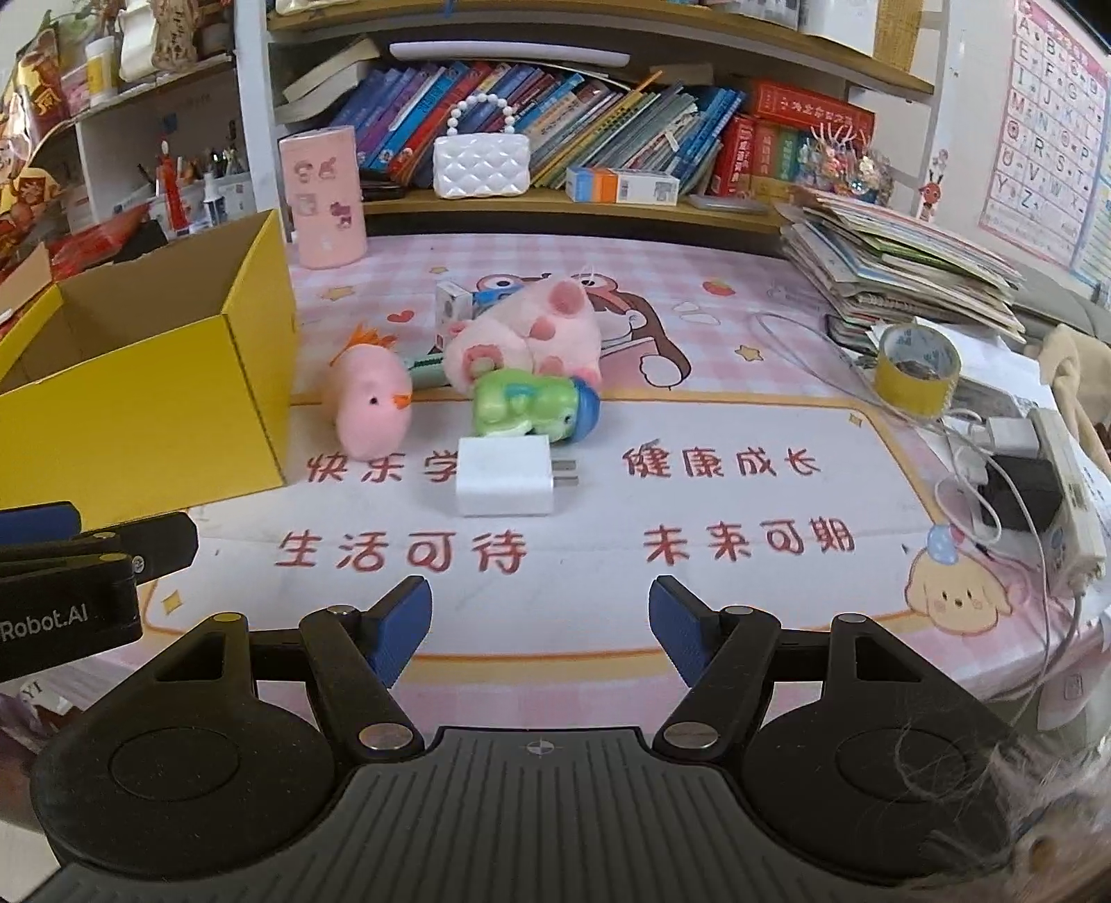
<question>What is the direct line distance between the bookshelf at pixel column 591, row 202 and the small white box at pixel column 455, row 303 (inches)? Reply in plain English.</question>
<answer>Straight-line distance, the bookshelf at pixel column 591, row 202 to the small white box at pixel column 455, row 303: 14.1 in.</answer>
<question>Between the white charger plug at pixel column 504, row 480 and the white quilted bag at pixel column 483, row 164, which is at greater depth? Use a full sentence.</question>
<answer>Between the white charger plug at pixel column 504, row 480 and the white quilted bag at pixel column 483, row 164, the greater distance from the camera belongs to the white quilted bag.</answer>
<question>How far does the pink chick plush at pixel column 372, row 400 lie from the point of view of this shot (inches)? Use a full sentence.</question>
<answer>The range from the camera to the pink chick plush at pixel column 372, row 400 is 11.3 in.</answer>
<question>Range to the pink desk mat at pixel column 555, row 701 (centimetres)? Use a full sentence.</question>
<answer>The pink desk mat at pixel column 555, row 701 lies at roughly 20.6 cm from the camera.</answer>
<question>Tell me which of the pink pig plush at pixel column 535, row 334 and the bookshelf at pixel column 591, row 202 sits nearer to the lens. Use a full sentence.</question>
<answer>Of the pink pig plush at pixel column 535, row 334 and the bookshelf at pixel column 591, row 202, the shallower in depth is the pink pig plush.</answer>
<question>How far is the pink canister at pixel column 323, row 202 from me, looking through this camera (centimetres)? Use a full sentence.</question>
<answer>The pink canister at pixel column 323, row 202 appears at a camera distance of 48.3 cm.</answer>
